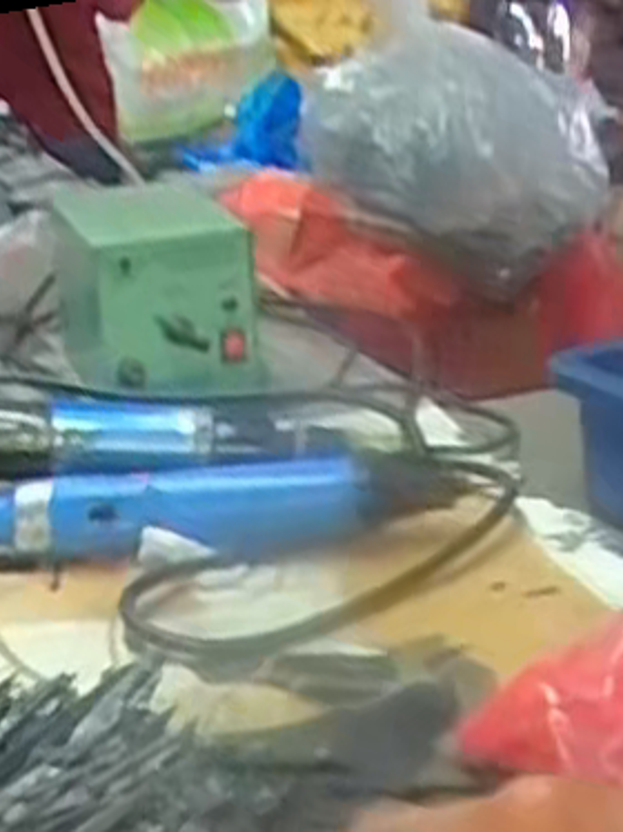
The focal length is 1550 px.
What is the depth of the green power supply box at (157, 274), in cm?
89.5
